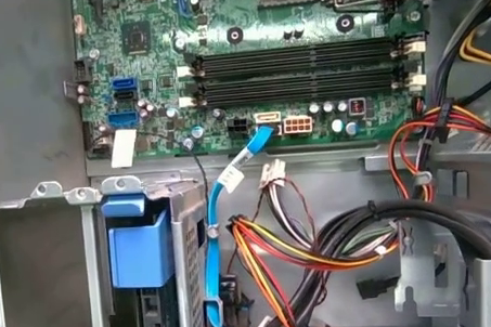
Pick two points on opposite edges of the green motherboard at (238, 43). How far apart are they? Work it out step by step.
Physical size ≈ 24.0 cm
Endpoints: (76, 46), (423, 40)
Size in the image = √((423 - 76)² + (46 - 40)²) = 347 px
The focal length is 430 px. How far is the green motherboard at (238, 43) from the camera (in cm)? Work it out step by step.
Depth = focal length · physical size / size in the image = 430 · 24.0 / 347 = 29.7 cm
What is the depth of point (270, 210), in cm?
31.9
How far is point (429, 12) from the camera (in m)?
0.289
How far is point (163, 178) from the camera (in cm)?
33.2
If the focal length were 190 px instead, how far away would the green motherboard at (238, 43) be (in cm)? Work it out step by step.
Depth = focal length · physical size / size in the image = 190 · 24.0 / 347 = 13.1 cm
